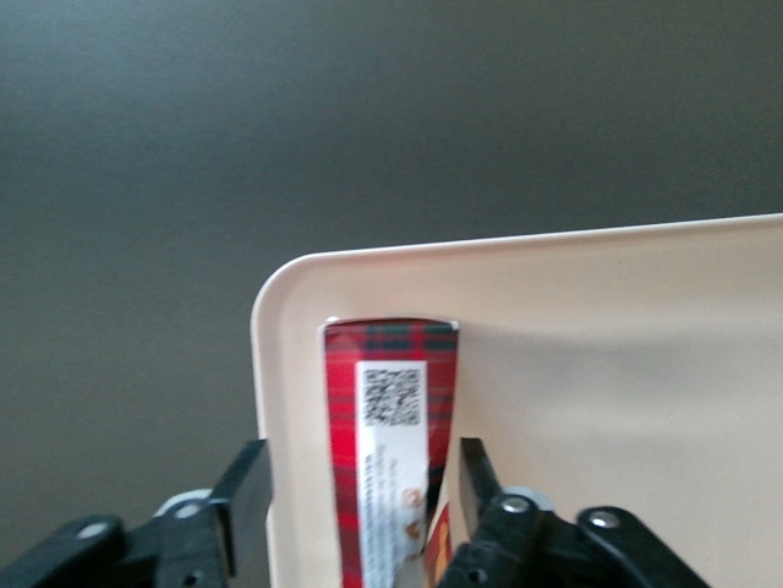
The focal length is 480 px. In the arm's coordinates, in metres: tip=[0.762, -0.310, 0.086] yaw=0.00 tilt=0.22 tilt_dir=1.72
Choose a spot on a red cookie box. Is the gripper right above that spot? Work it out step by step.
Red cookie box: pixel (388, 452)
Spot straight below the gripper: (359, 452)
Offset right in the image ≈ 0.011 m
Offset up in the image ≈ 0.008 m
Image right, in the arm's axes = (cos(yaw), sin(yaw)) = (cos(0.00), sin(0.00)) = (1.000, 0.000)
Image up, in the arm's axes = (-sin(yaw), cos(yaw)) = (0.000, 1.000)
Move = offset right * image right + offset up * image up = 0.011 * (1.000, 0.000) + 0.008 * (0.000, 1.000) = (0.011, 0.008) m
New position = tip + move = (0.762, -0.310) + (0.011, 0.008) = (0.773, -0.302) m
Length of the move = sqrt(0.011^2 + 0.008^2) = 0.014 m
Lined up (within 0.02 m)? 0.014 < 0.02, so yes
